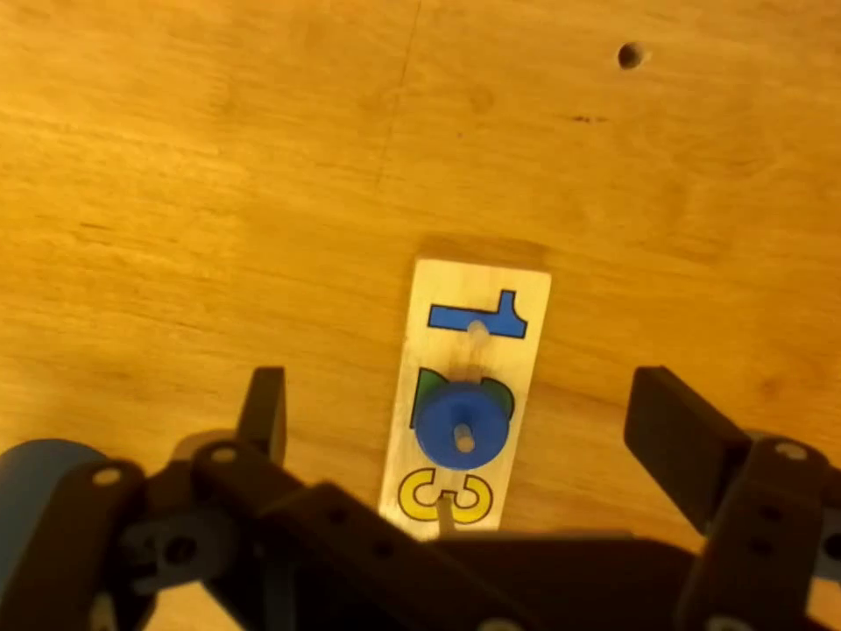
width across the board seen at 428,350: 5.4 cm
the board seen at 428,350 depth value: 26.5 cm
